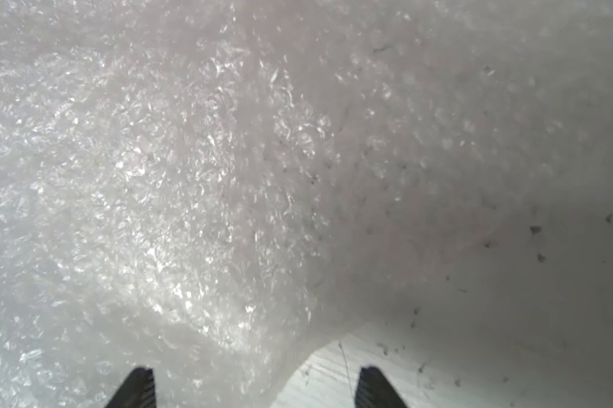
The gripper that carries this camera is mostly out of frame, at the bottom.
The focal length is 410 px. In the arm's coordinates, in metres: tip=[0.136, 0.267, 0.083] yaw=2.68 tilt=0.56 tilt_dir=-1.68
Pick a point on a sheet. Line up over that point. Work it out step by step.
Sheet: pixel (117, 112)
Going straight down, the gripper lands at: (295, 302)
Gap right in the picture ≈ -0.080 m
Gap up in the picture ≈ 0.075 m
Picture right, in the arm's axes = (cos(yaw), sin(yaw)) = (cos(2.68), sin(2.68)) = (-0.895, 0.445)
Picture up, in the arm's axes = (-sin(yaw), cos(yaw)) = (-0.445, -0.895)
Move = gap right × picture right + gap up × picture up = -0.080 × (-0.895, 0.445) + 0.075 × (-0.445, -0.895) = (0.038, -0.103) m
New position = tip + move = (0.136, 0.267) + (0.038, -0.103) = (0.174, 0.164) m
Distance to move = √(0.038² + (-0.103)²) = 0.110 m
Lined up to begin with (within 0.02 m)? 0.110 ≥ 0.02, so no
